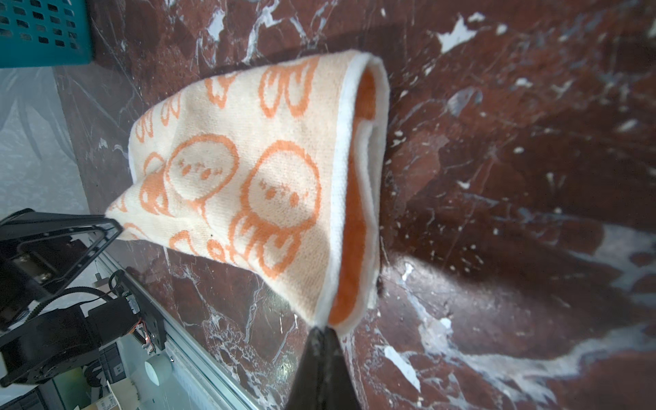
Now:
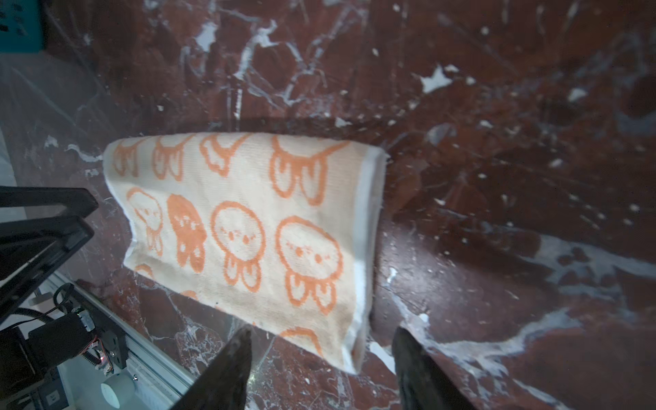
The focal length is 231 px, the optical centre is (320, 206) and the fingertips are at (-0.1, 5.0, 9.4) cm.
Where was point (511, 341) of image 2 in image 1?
[561, 361]
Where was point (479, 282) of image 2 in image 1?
[516, 284]
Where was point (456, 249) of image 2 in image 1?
[486, 243]
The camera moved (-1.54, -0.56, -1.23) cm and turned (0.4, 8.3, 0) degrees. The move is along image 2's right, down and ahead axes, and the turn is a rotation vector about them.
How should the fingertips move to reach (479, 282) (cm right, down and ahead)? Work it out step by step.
Match in image 1: (516, 284)
Lens distortion: small
Without the rotation = (516, 284) rotated by (-0.4, -8.3, 0) degrees = (465, 278)
Disparity in x = 465 - 479 = -14 px
Pixels from centre = 465 - 320 = 145 px
Depth = (focal length * move right - pixels from centre * move ahead) / disparity = (231 * (-1.54) - 145 * (-1.23)) / (-14) = (-355.74 - (-178.35)) / (-14) = -177.39 / (-14) = 12.7 cm
Right of the camera: about 8.8 cm
Down from the camera: about 3.9 cm
From the fingertips = (right, down, depth) - fingertips = (8.8, 3.9, 12.7) - (-0.1, 5.0, 9.4) = (8.9, -1.1, 3.3) cm
Between the fingers? no
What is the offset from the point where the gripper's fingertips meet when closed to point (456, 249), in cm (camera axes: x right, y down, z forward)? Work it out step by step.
Match in image 1: (486, 243)
Lens distortion: small
Without the rotation = (486, 243) rotated by (-0.4, -8.3, 0) degrees = (440, 241)
Disparity in x = 440 - 456 = -16 px
Pixels from centre = 440 - 320 = 120 px
Depth = (focal length * move right - pixels from centre * move ahead) / disparity = (231 * (-1.54) - 120 * (-1.23)) / (-16) = (-355.74 - (-147.6)) / (-16) = -208.14 / (-16) = 13.0 cm
Right of the camera = (x - centre x) * depth / focal length = (456 - 320) * 13.0 / 231 = 7.7 cm
Down from the camera = (y - centre y) * depth / focal length = (249 - 206) * 13.0 / 231 = 2.4 cm
From the fingertips = (right, down, depth) - fingertips = (7.7, 2.4, 13.0) - (-0.1, 5.0, 9.4) = (7.8, -2.6, 3.6) cm
Between the fingers? no
